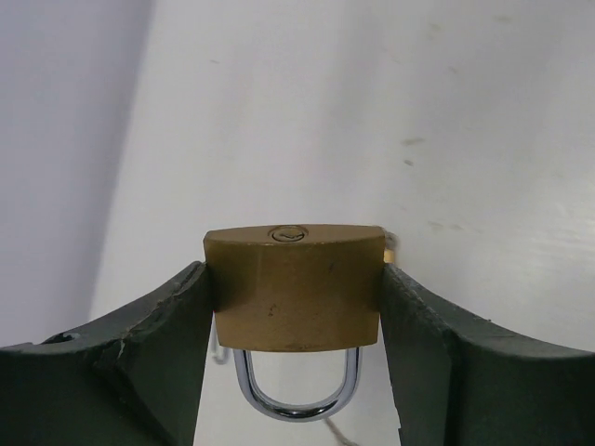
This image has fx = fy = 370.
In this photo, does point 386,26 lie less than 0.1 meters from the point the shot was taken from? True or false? False.
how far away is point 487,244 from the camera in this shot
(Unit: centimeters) 24 centimeters.
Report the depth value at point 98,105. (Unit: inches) 22 inches.
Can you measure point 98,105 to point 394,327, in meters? 0.59 meters.
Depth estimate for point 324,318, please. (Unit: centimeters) 14 centimeters.
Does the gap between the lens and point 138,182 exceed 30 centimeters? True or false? True.
